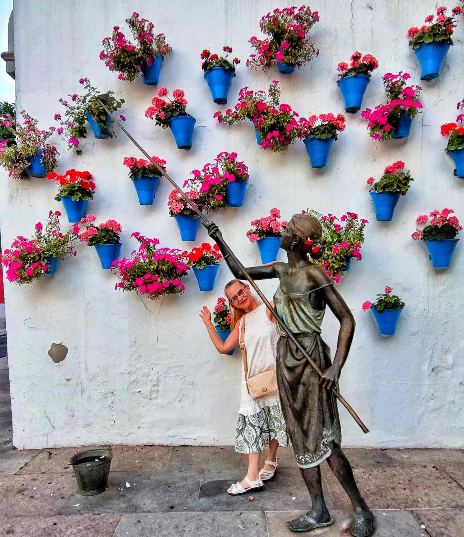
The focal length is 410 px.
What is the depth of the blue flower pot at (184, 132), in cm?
380.1
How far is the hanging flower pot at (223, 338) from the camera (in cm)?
384.8
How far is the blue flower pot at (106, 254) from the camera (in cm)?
383.4
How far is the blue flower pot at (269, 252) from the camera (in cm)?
372.7
